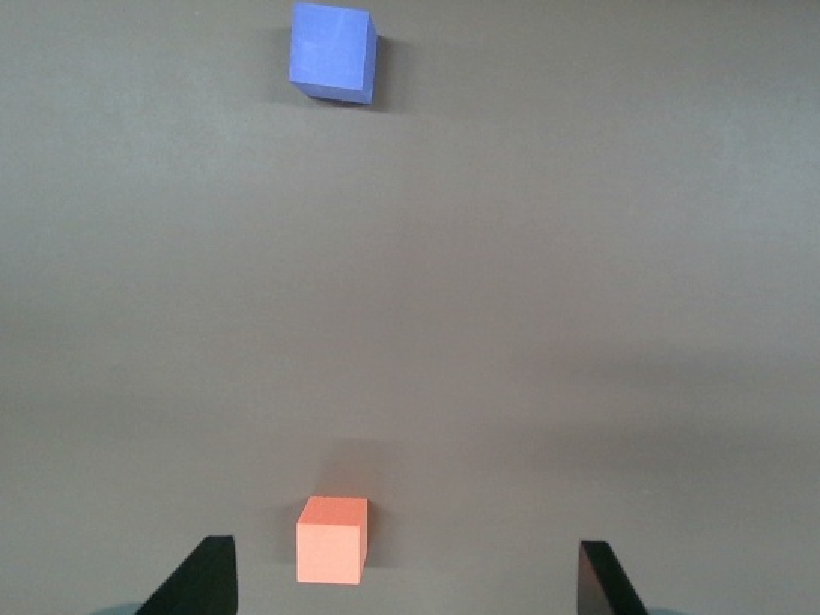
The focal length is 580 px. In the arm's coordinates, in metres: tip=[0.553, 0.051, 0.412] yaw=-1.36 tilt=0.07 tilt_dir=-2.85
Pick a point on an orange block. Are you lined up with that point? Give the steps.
Orange block: pixel (331, 525)
Where the gripper would land: (432, 322)
Offset right in the image: about -0.100 m
Offset up in the image: about -0.189 m
Image right, in the arm's axes = (cos(yaw), sin(yaw)) = (cos(-1.36), sin(-1.36)) = (0.209, -0.978)
Image up, in the arm's axes = (-sin(yaw), cos(yaw)) = (0.978, 0.209)
Move = offset right * image right + offset up * image up = -0.100 * (0.209, -0.978) + (-0.189) * (0.978, 0.209) = (-0.206, 0.058) m
Goal = tip + move = (0.553, 0.051) + (-0.206, 0.058) = (0.347, 0.109) m
Distance to move = sqrt((-0.206)^2 + 0.058^2) = 0.214 m
Lined up (within 0.02 m)? 0.214 >= 0.02, so no
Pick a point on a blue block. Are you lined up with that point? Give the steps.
Blue block: pixel (334, 36)
Where the gripper would land: (432, 322)
Offset right in the image: about -0.072 m
Offset up in the image: about 0.241 m
Image right, in the arm's axes = (cos(yaw), sin(yaw)) = (cos(-1.36), sin(-1.36)) = (0.209, -0.978)
Image up, in the arm's axes = (-sin(yaw), cos(yaw)) = (0.978, 0.209)
Move = offset right * image right + offset up * image up = -0.072 * (0.209, -0.978) + 0.241 * (0.978, 0.209) = (0.221, 0.121) m
Goal = tip + move = (0.553, 0.051) + (0.221, 0.121) = (0.774, 0.172) m
Distance to move = sqrt(0.221^2 + 0.121^2) = 0.252 m
Lined up (within 0.02 m)? 0.252 >= 0.02, so no
